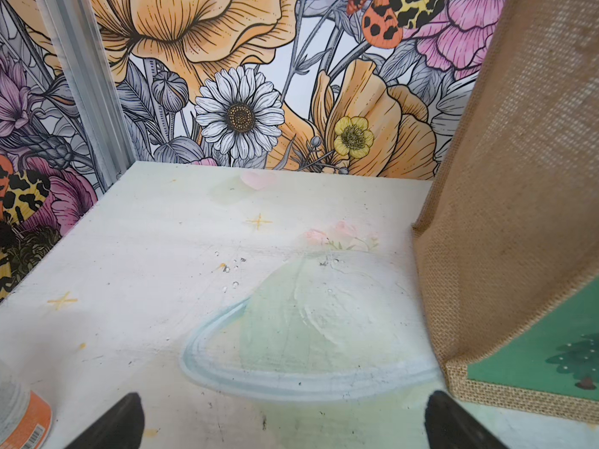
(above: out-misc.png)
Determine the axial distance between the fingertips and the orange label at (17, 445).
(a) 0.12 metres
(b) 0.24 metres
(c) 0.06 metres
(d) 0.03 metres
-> d
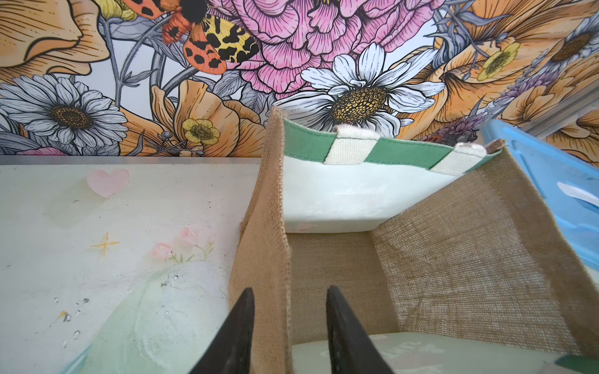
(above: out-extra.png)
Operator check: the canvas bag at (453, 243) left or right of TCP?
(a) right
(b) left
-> a
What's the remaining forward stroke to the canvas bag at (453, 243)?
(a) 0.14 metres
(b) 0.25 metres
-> a
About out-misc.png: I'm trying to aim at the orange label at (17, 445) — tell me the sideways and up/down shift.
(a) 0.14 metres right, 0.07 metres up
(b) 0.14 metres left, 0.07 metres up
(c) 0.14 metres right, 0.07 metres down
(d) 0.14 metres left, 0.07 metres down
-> d
